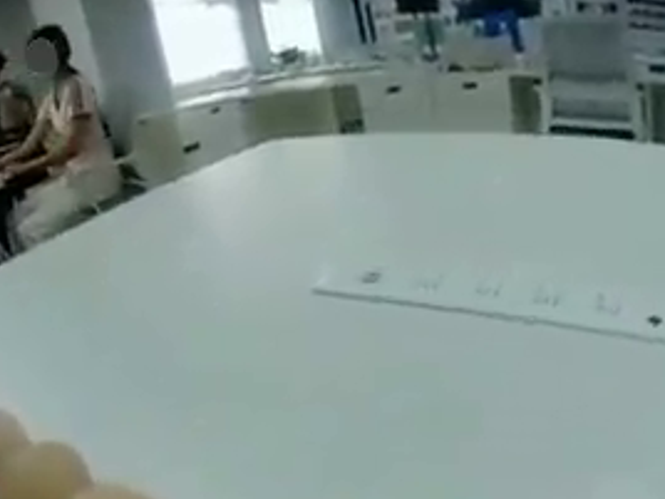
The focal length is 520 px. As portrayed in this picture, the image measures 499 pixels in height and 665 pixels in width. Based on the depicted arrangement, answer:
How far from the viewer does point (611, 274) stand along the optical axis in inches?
13.38

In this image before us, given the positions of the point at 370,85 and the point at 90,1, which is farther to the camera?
the point at 90,1

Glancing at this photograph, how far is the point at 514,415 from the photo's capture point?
0.741 ft

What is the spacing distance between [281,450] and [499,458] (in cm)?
9.9

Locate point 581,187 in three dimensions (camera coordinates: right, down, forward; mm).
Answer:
(276, -73, 525)

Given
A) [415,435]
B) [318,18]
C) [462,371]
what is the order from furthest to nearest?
[318,18] > [462,371] > [415,435]

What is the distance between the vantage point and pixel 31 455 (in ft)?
0.501

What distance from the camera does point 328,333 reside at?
1.039ft

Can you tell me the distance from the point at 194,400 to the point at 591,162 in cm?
57.6

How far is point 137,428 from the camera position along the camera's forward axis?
9.74 inches

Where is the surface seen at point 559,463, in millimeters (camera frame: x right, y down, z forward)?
(101, 85, 194)

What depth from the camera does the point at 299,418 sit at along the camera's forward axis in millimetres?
244

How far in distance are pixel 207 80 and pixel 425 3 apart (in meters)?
2.564

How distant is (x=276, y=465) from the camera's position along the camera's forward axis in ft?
0.706

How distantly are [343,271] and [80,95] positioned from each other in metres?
1.976

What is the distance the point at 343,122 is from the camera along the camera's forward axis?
11.914 ft

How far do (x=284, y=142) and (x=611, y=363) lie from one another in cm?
83.7

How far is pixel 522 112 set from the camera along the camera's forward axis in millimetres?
2335

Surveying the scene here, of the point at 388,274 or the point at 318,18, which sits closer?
the point at 388,274

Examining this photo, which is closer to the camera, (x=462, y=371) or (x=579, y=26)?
(x=462, y=371)

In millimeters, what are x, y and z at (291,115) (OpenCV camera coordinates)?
(-238, -862, 3270)

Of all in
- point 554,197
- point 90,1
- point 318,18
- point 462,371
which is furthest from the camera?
point 318,18

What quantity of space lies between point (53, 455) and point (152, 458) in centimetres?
7.8
